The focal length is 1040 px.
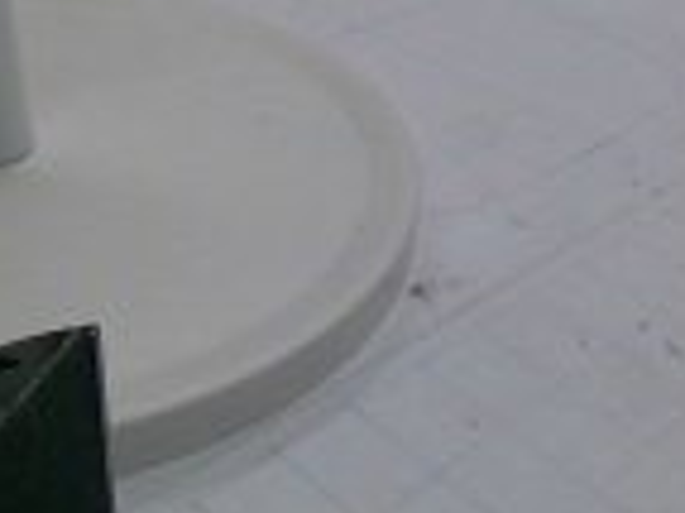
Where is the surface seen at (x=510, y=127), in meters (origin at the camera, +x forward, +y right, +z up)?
(0.311, 0.050, 0.038)

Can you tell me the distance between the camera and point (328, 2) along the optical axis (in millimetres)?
380

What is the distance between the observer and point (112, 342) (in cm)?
20.2

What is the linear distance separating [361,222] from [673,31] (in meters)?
0.197

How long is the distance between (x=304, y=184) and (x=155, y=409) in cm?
8.4

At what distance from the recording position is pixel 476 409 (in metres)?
0.210

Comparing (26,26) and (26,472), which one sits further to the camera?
(26,26)

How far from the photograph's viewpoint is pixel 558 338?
23.0cm

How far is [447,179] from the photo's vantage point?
0.932ft

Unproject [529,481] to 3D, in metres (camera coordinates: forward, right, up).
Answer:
(0.194, 0.036, -0.043)

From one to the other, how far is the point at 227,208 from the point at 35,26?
111mm

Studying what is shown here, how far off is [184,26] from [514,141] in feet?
0.349

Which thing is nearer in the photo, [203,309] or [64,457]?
[64,457]

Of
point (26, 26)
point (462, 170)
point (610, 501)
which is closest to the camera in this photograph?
point (610, 501)

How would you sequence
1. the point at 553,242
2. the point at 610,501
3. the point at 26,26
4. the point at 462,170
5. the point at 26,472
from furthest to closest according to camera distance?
the point at 26,26
the point at 462,170
the point at 553,242
the point at 610,501
the point at 26,472

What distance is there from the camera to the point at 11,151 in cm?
25.1

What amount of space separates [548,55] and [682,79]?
46mm

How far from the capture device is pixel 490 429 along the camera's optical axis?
0.671ft

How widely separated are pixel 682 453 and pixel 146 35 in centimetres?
19.8

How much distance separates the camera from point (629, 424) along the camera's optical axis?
209 mm

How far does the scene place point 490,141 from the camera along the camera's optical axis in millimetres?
303

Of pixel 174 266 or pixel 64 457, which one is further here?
pixel 174 266

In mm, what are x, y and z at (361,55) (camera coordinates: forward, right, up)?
(345, 7, 65)
